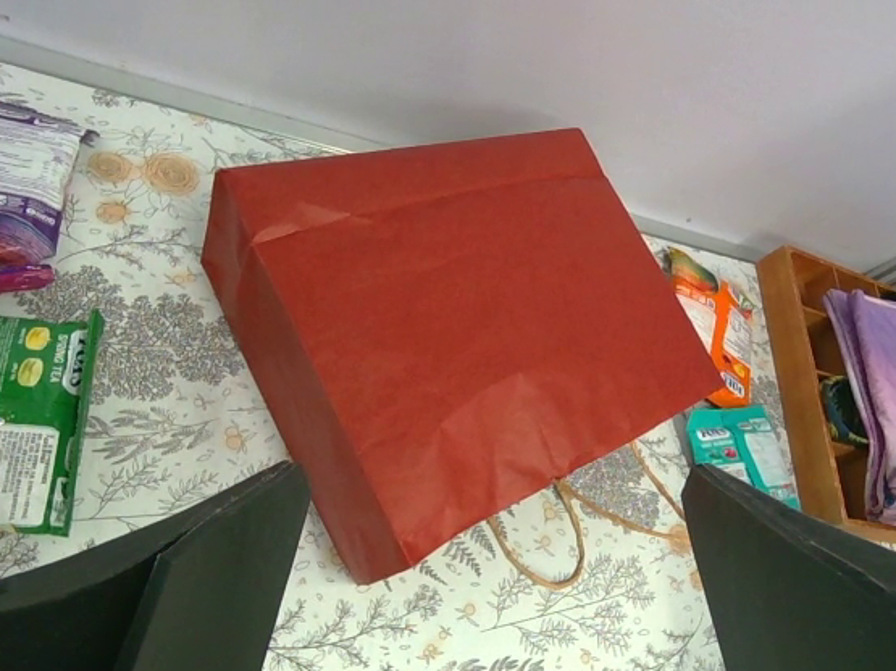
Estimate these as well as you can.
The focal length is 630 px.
The straight-line distance between the gripper tips and the green packet at [41, 360] is 36.1 cm.
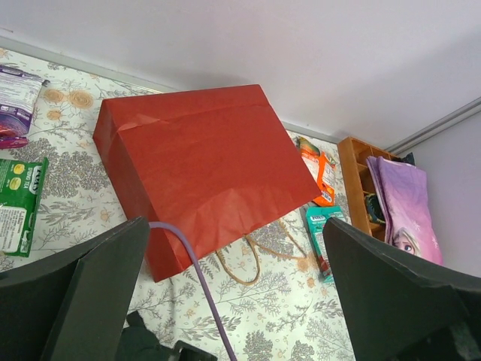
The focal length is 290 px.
The straight-line distance between the gripper tips and the green packet at [22, 178] is 39.2 cm.
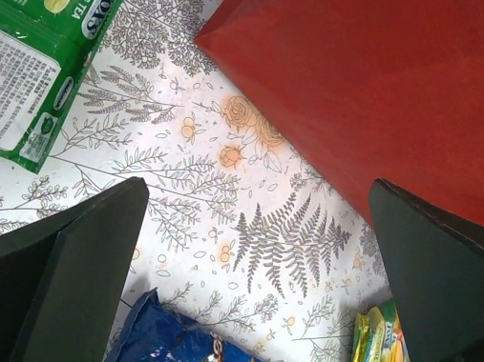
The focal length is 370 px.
The straight-line distance between the gripper tips and the green packet at [39, 2] is 16.4 cm.
